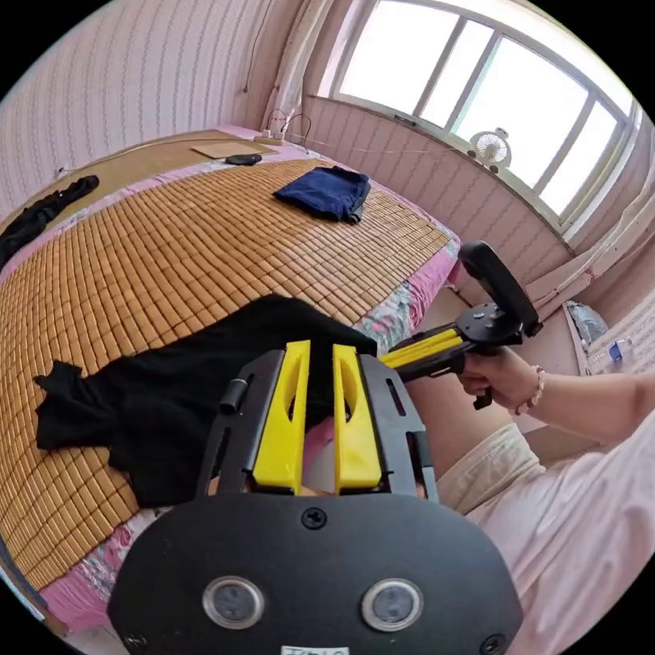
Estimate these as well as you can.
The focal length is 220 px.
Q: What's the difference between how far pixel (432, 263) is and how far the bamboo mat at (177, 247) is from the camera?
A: ~320mm
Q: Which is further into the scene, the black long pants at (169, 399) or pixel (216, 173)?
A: pixel (216, 173)
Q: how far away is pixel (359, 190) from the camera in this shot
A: ~885mm
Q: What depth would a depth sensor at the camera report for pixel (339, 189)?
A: ~864mm
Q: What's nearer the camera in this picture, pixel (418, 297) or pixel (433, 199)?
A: pixel (418, 297)
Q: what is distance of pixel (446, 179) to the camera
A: ~1427mm
